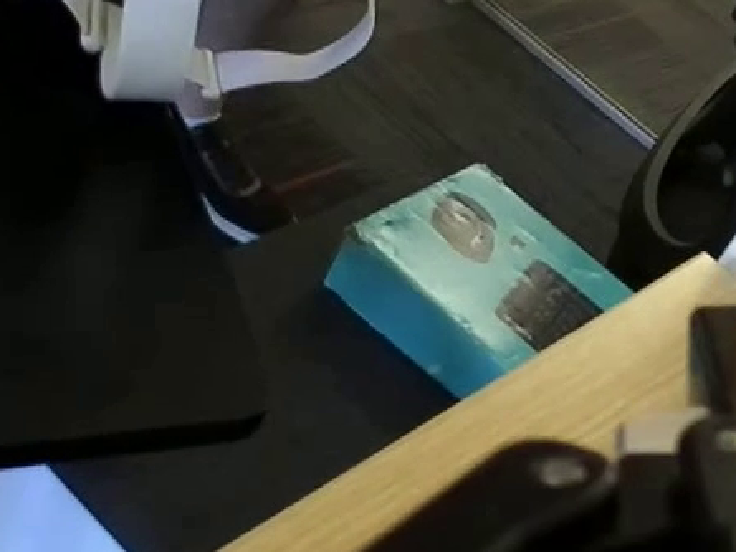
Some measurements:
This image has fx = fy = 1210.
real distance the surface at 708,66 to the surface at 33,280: 234 cm
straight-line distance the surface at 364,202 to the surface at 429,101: 126 cm
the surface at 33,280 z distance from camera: 51 cm
